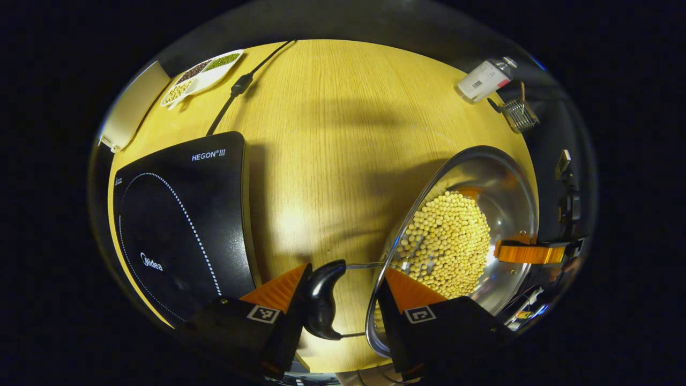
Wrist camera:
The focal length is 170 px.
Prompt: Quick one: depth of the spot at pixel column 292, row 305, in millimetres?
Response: 79 millimetres.

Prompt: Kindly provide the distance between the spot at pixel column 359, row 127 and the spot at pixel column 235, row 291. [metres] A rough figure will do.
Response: 0.21 metres.

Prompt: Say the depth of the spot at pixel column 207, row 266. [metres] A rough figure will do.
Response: 0.09 metres.

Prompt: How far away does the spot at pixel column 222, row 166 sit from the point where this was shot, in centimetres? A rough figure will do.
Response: 10 centimetres.

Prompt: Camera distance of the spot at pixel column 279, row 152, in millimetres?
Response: 156 millimetres.

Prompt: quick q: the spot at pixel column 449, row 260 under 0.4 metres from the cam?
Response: Yes.

